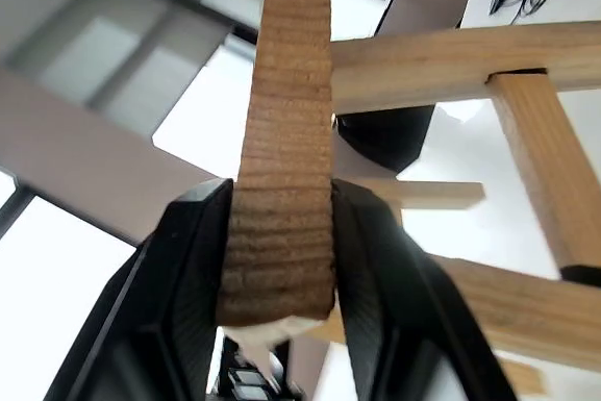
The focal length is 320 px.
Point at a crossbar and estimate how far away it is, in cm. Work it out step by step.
Position in the image: (543, 167)
Edge pixels: (509, 75), (598, 267)
Apparent size = √((598 - 509)² + (267 - 75)²) = 212 px
Physical size ≈ 7.8 cm
Depth = focal length × physical size / apparent size = 320 × 7.8 / 212 = 11.8 cm
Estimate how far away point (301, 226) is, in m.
0.085
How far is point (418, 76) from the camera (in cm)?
12.8
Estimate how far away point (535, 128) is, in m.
0.123
